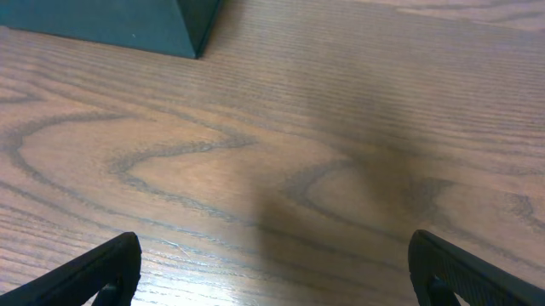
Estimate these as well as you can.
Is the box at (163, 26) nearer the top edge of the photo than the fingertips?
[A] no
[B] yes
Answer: [B]
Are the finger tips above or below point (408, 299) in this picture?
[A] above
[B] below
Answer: [A]
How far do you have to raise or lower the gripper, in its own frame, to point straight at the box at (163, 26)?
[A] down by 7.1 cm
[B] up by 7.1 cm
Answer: [B]
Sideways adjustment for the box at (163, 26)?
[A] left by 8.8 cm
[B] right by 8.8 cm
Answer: [A]
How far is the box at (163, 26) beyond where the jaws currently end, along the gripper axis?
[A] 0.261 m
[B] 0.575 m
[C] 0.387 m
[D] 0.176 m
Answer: [D]
